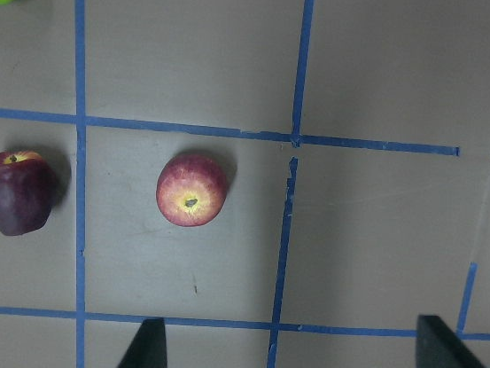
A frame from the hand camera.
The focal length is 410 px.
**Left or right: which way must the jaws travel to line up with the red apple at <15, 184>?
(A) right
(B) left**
B

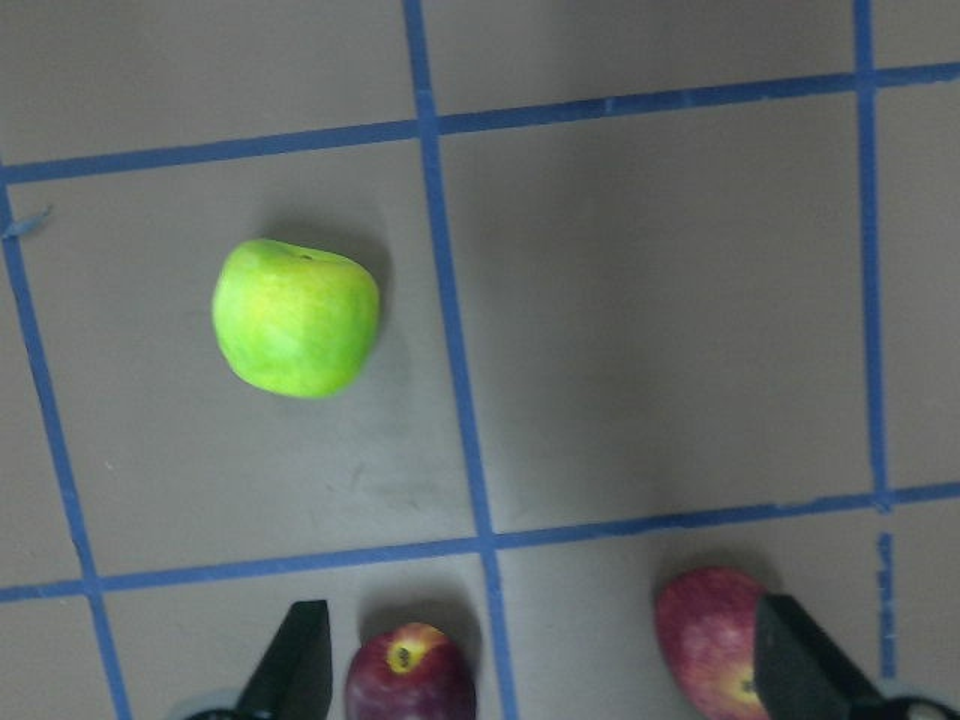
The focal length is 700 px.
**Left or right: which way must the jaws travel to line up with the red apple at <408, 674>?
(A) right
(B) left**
B

